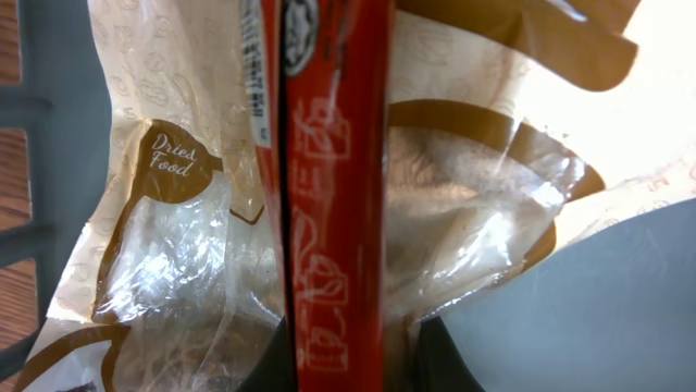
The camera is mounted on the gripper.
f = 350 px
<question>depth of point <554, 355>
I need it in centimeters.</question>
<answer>11 cm</answer>
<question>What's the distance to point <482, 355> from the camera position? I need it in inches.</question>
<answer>4 in</answer>
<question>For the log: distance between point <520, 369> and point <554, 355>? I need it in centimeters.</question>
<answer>1 cm</answer>
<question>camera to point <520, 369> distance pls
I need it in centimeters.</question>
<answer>11 cm</answer>
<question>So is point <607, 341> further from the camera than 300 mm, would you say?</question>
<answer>No</answer>
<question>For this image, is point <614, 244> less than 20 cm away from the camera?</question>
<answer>Yes</answer>
